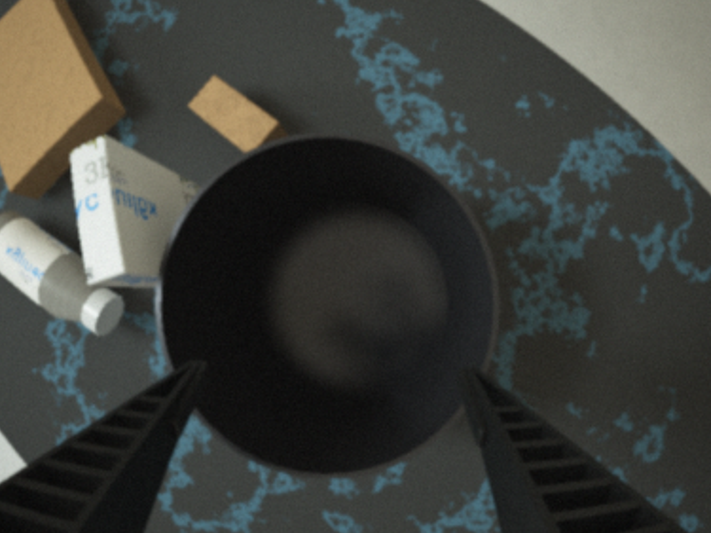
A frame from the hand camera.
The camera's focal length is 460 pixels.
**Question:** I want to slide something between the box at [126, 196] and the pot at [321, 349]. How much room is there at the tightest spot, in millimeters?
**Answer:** 4 mm

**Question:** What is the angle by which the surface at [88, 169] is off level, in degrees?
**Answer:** 0°

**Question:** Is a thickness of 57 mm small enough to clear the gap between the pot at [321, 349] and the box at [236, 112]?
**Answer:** no

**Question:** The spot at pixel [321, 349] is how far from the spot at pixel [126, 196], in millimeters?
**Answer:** 154 mm

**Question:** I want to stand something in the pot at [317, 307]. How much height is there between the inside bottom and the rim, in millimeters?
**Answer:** 103 mm

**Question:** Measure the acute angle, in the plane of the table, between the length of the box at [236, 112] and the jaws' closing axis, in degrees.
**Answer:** 39°

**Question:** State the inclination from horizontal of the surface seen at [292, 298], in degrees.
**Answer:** 0°

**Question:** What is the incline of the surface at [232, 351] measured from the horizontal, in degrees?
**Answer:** 85°

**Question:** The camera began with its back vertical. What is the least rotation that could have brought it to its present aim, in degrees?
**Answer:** 84°

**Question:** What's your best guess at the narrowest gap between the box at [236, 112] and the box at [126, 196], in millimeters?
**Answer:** 36 mm

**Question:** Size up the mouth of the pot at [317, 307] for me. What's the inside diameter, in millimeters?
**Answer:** 142 mm

